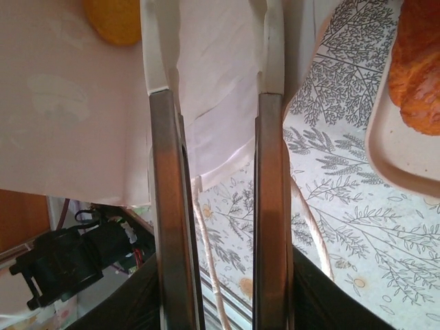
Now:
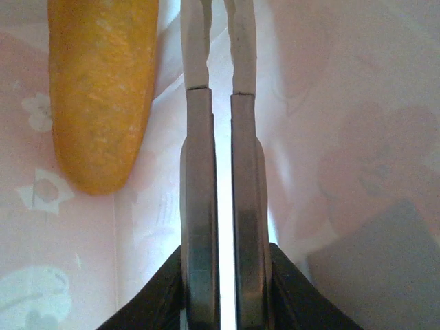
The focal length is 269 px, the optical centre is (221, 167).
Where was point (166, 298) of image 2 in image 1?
on the gripper
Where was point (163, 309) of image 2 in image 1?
on the gripper
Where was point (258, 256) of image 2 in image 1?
on the gripper
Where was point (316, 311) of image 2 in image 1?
on the gripper
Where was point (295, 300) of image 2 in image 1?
on the gripper
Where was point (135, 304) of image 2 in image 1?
on the gripper
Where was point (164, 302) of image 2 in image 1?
on the gripper
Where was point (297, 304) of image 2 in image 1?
on the gripper
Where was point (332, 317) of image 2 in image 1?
on the gripper
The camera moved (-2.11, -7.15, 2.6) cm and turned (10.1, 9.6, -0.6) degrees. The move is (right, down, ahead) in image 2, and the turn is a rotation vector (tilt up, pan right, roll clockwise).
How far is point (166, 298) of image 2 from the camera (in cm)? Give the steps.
In image 1: it moves with the camera, so can't triangulate
Estimated depth ≈ 6.7 cm
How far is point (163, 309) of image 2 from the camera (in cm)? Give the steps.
In image 1: it moves with the camera, so can't triangulate
Estimated depth ≈ 6.3 cm
